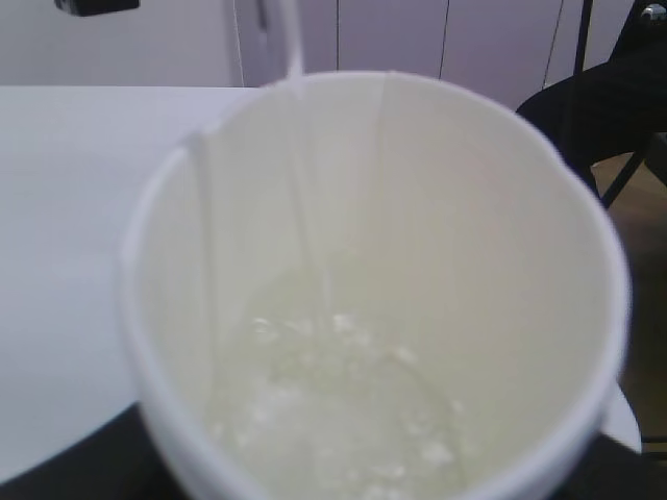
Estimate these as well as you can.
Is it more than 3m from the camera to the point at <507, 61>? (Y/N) N
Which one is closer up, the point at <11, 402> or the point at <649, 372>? The point at <11, 402>
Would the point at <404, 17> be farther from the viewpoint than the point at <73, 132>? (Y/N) Y
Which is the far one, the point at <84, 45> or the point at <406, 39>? The point at <406, 39>
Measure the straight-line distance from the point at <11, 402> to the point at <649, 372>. 1.35m
